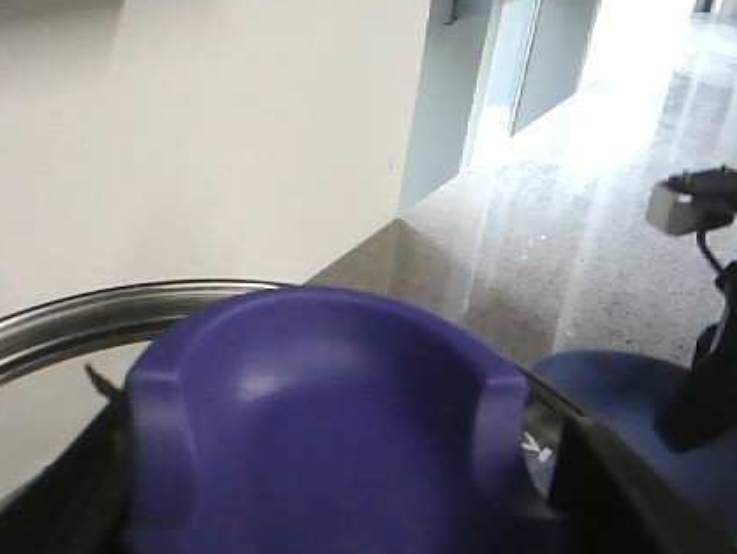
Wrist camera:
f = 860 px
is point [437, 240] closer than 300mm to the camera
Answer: no
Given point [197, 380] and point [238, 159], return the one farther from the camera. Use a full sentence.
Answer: In this photo, of point [197, 380] and point [238, 159], the more distant one is point [238, 159].
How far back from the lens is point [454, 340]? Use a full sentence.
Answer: Judging by eye, point [454, 340] is 131mm from the camera.
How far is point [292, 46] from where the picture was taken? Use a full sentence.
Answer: The scene depth at point [292, 46] is 579mm.
